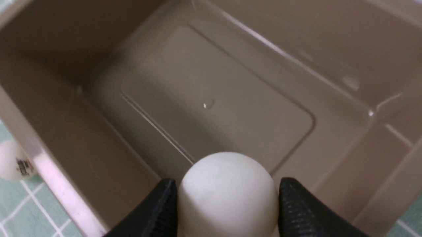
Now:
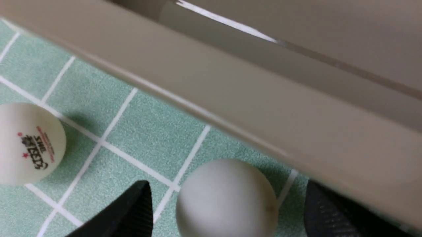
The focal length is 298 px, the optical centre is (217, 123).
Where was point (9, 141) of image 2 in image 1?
[11, 160]
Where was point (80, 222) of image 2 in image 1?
[40, 205]
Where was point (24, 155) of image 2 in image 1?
[17, 169]
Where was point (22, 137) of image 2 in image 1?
[18, 159]
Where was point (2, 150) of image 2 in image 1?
[7, 164]
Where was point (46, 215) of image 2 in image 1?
[24, 197]
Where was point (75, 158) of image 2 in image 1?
hidden
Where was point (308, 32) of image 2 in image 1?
[179, 131]
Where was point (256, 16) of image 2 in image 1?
[157, 114]
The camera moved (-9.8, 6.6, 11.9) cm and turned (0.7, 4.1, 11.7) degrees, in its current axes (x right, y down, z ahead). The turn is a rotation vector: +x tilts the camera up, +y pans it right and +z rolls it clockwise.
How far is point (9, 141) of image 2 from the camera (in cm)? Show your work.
In image 1: (11, 160)
Lens distortion: small
With the camera's turn undone = (11, 160) rotated by (-0.7, -4.1, -11.7) degrees = (-10, 211)
Disparity in y = 211 - 141 = 70 px
Pixels from centre = 211 - 123 = 88 px
Depth = (focal length * move down - pixels from centre * move ahead) / disparity = (298 * 6.6 - 88 * 11.9) / 70 = (1966.8 - 1047.2) / 70 = 919.6 / 70 = 13.1 cm
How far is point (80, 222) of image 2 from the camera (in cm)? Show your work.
In image 1: (40, 205)
Lens distortion: small
With the camera's turn undone = (40, 205) rotated by (-0.7, -4.1, -11.7) degrees = (31, 251)
Disparity in x = 31 - 80 = -49 px
Pixels from centre = 31 - 217 = -186 px
Depth = (focal length * move right - pixels from centre * move ahead) / disparity = (298 * (-9.8) - (-186) * 11.9) / (-49) = (-2920.4 - (-2213.4)) / (-49) = -707 / (-49) = 14.4 cm
